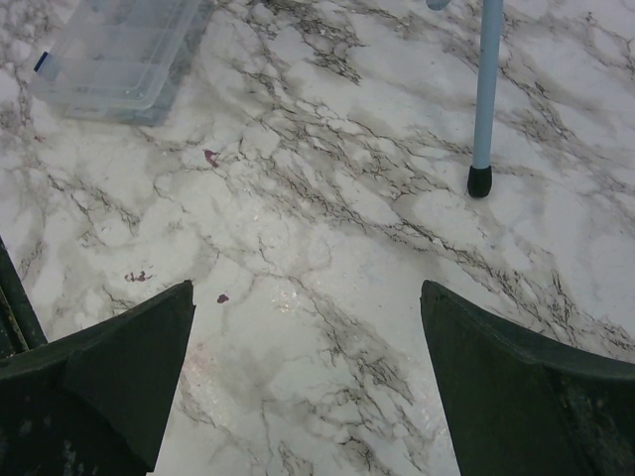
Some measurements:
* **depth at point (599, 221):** 322 mm
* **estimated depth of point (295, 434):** 281 mm
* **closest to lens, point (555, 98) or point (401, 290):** point (401, 290)
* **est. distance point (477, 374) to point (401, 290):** 223 mm
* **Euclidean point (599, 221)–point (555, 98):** 134 mm
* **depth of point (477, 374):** 95 mm
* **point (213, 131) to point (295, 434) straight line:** 295 mm
